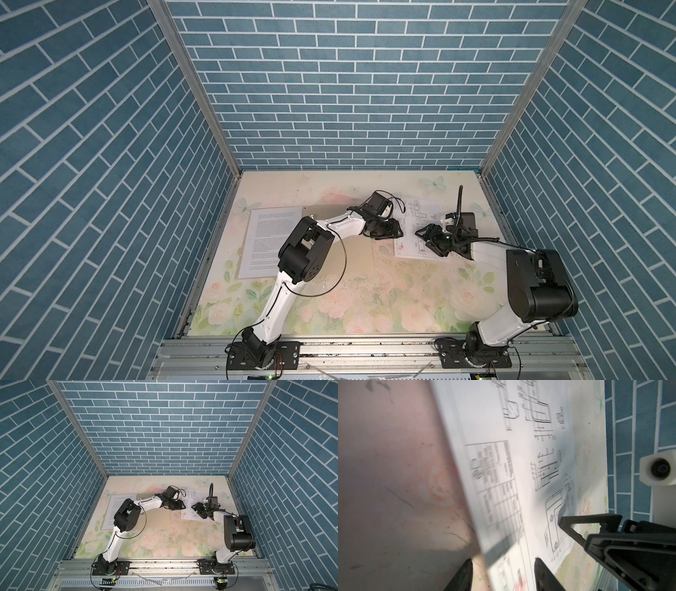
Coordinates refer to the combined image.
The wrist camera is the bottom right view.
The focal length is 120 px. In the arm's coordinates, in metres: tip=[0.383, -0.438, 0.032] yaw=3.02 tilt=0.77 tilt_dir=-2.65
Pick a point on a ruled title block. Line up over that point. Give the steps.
Ruled title block: at (498, 489)
Spot straight below the gripper: (490, 554)
Gap right in the image: about 0.005 m
Gap up in the image: about 0.054 m
Image right, in the arm's axes = (cos(yaw), sin(yaw)) = (cos(3.02), sin(3.02)) = (-0.993, 0.121)
Image up, in the arm's axes = (-sin(yaw), cos(yaw)) = (-0.121, -0.993)
Move = gap right * image right + gap up * image up = 0.005 * (-0.993, 0.121) + 0.054 * (-0.121, -0.993) = (-0.011, -0.053) m
New position = tip + move = (0.383, -0.438) + (-0.011, -0.053) = (0.372, -0.491) m
Length of the move = sqrt((-0.011)^2 + (-0.053)^2) = 0.054 m
Lined up before moving (within 0.02 m)? 0.054 >= 0.02, so no
